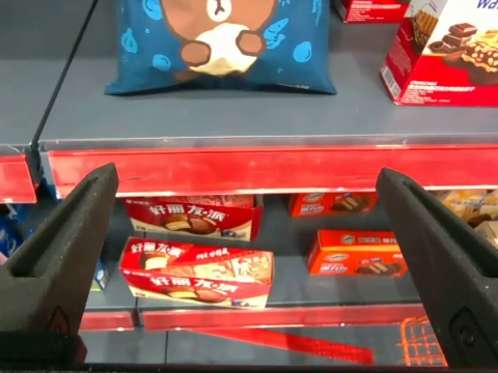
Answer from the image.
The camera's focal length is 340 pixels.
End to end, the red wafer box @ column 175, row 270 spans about 24.6cm.
